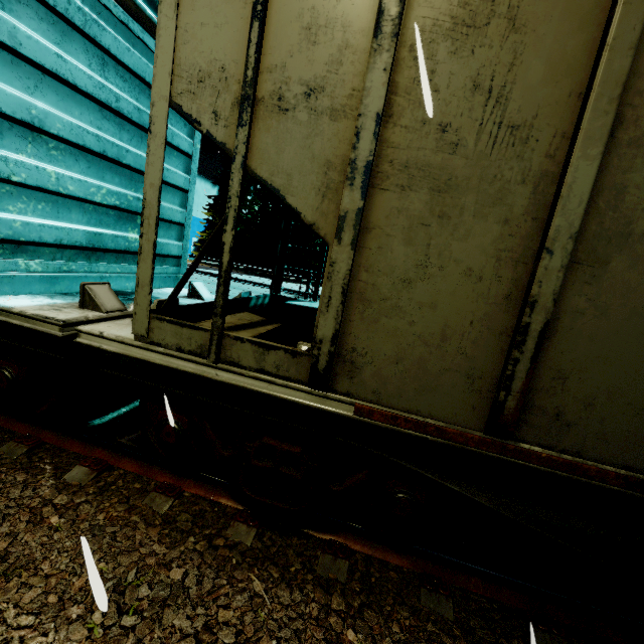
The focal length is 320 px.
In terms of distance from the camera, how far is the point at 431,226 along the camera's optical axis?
193cm

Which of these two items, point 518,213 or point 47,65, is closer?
point 518,213

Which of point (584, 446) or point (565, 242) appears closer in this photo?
point (565, 242)

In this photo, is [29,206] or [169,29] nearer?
[169,29]

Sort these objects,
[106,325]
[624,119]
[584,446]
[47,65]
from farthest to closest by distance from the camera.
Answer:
[47,65] > [106,325] > [584,446] > [624,119]

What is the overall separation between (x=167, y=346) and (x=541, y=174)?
8.76ft

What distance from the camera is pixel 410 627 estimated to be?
2.21 m

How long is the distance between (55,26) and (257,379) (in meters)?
3.80

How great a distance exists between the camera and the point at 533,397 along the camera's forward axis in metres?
1.94

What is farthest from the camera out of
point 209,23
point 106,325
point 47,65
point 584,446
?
point 47,65

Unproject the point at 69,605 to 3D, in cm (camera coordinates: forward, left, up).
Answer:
(204, 160, -180)

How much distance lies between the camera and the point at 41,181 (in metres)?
3.12

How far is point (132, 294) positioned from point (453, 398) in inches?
160

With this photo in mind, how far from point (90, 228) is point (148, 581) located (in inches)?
140

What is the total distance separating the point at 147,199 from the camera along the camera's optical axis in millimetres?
2295

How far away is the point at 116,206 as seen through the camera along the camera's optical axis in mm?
3979

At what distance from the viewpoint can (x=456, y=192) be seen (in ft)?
6.16

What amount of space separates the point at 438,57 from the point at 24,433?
480cm

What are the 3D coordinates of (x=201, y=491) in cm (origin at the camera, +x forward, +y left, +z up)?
(297, 111, -157)

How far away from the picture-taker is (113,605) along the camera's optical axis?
2.08 m

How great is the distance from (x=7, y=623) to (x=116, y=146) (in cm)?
433

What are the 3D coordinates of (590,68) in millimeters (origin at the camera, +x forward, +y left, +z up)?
(1667, -1388, 1310)

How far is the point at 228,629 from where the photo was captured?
2047 mm
